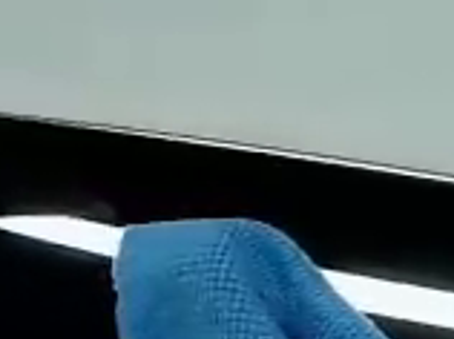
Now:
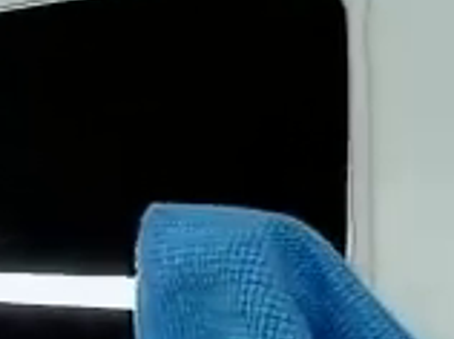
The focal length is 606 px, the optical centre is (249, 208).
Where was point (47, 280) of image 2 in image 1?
out of view
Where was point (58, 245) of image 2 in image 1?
out of view
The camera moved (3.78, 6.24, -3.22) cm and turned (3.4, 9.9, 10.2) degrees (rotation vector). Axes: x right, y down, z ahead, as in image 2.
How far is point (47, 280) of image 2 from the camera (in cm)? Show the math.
In image 1: out of view, so can't triangulate
Depth ≈ 15.4 cm
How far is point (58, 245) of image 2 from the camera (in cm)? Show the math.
In image 1: out of view, so can't triangulate
Depth ≈ 15.7 cm
